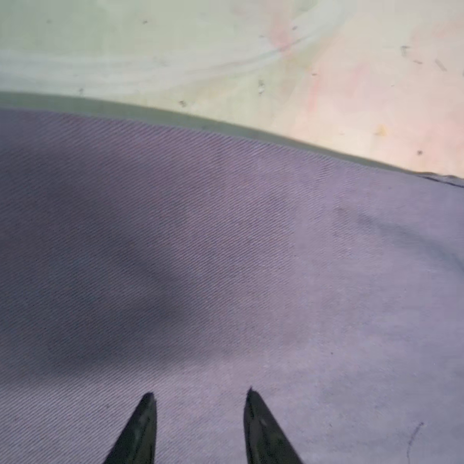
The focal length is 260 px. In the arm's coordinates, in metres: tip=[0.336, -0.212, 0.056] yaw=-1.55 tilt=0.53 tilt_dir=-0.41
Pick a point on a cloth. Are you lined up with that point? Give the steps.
Cloth: at (75, 263)
Spot straight below the gripper: (176, 356)
Offset right in the image ≈ -0.049 m
Offset up in the image ≈ 0.046 m
Image right, in the arm's axes = (cos(yaw), sin(yaw)) = (cos(-1.55), sin(-1.55)) = (0.021, -1.000)
Image up, in the arm's axes = (-sin(yaw), cos(yaw)) = (1.000, 0.021)
Move = offset right * image right + offset up * image up = -0.049 * (0.021, -1.000) + 0.046 * (1.000, 0.021) = (0.045, 0.050) m
New position = tip + move = (0.336, -0.212) + (0.045, 0.050) = (0.381, -0.162) m
Distance to move = sqrt(0.045^2 + 0.050^2) = 0.067 m
Lined up (within 0.02 m)? 0.067 >= 0.02, so no
